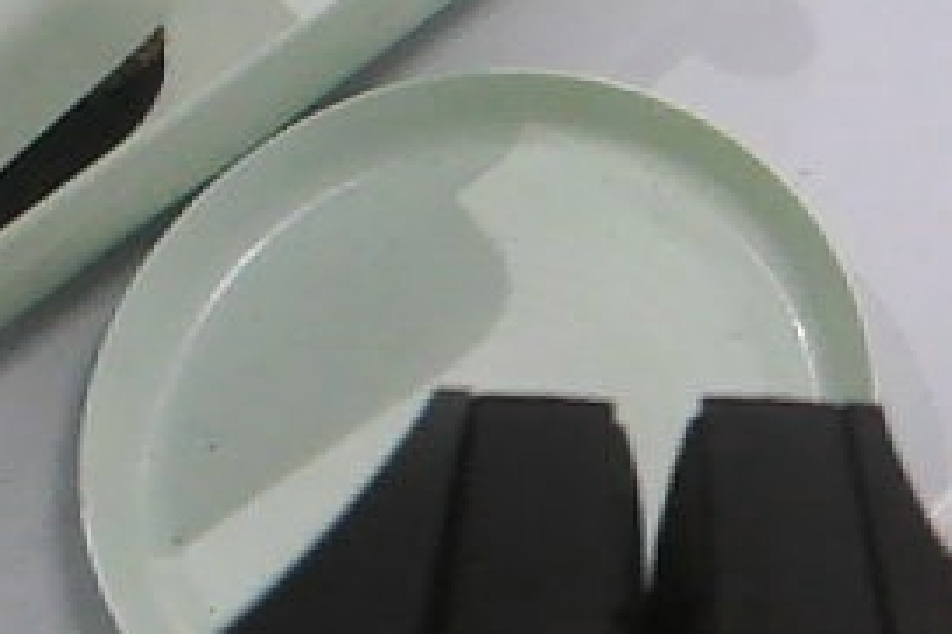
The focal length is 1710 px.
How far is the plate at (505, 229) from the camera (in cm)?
40.0
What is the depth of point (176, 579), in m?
0.388
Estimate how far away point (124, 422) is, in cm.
40.1
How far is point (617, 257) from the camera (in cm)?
43.3
